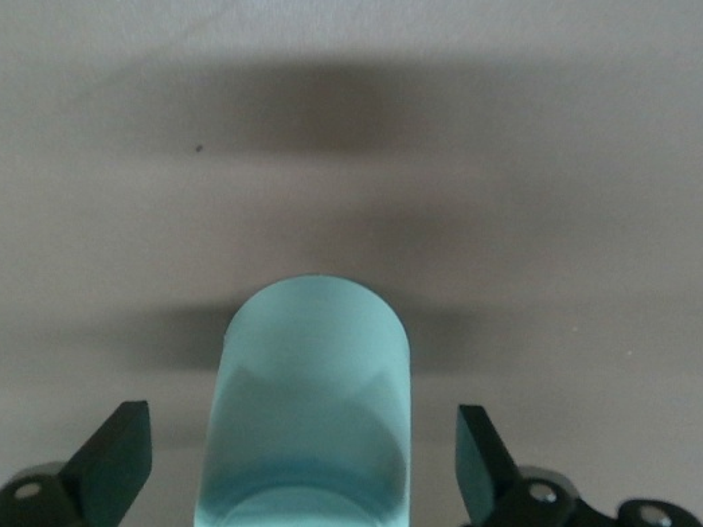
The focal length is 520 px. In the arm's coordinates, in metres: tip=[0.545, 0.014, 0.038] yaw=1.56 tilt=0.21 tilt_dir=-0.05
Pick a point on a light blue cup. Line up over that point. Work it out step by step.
Light blue cup: pixel (308, 448)
Spot straight below the gripper: (315, 346)
Error right in the picture ≈ 0.003 m
Error up in the picture ≈ 0.019 m, after correcting for the viewing angle (in raw pixels, the point is below the landing spot)
Picture right, in the arm's axes = (cos(yaw), sin(yaw)) = (cos(1.56), sin(1.56)) = (0.011, 1.000)
Picture up, in the arm's axes = (-sin(yaw), cos(yaw)) = (-1.000, 0.011)
Move = error right * picture right + error up * picture up = 0.003 * (0.011, 1.000) + 0.019 * (-1.000, 0.011) = (-0.019, 0.003) m
New position = tip + move = (0.545, 0.014) + (-0.019, 0.003) = (0.526, 0.017) m
Distance to move = sqrt((-0.019)^2 + 0.003^2) = 0.019 m
Lined up to begin with (within 0.02 m)? 0.019 < 0.02, so yes
